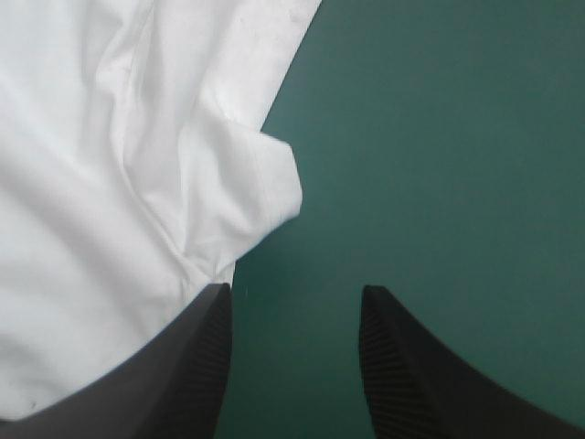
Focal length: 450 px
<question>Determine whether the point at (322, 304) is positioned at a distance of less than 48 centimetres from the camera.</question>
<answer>Yes</answer>
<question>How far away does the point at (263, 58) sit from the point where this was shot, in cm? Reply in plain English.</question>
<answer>The camera is 26.3 centimetres from the point at (263, 58).</answer>
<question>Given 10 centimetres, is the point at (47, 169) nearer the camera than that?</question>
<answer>No</answer>
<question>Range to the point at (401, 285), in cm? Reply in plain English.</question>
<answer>The point at (401, 285) sits about 27.2 centimetres away.</answer>
